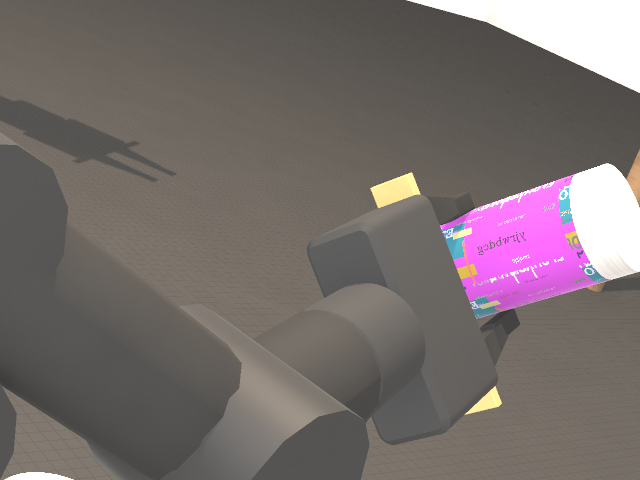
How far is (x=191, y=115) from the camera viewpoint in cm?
158.4

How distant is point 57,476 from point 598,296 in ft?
3.123

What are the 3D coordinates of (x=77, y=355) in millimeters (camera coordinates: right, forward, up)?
(-71, 352, -34)

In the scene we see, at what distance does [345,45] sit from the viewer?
266.8 centimetres

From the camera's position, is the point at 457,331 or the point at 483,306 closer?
the point at 457,331

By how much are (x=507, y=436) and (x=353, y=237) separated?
1.639ft

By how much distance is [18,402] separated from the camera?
0.748m

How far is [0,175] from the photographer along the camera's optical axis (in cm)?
31.5

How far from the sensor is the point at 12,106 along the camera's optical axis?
4.388 ft

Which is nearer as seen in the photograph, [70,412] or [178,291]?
[70,412]

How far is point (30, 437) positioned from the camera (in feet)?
2.345

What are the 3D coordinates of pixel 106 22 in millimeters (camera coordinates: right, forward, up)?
(-351, 1967, 358)

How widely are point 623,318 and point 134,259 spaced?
2.085 feet

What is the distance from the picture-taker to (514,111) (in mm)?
2629

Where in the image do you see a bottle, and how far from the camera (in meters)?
(547, 241), 0.580 meters

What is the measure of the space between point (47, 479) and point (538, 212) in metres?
0.288

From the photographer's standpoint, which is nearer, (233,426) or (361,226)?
(233,426)

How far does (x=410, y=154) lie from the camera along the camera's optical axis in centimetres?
183.5
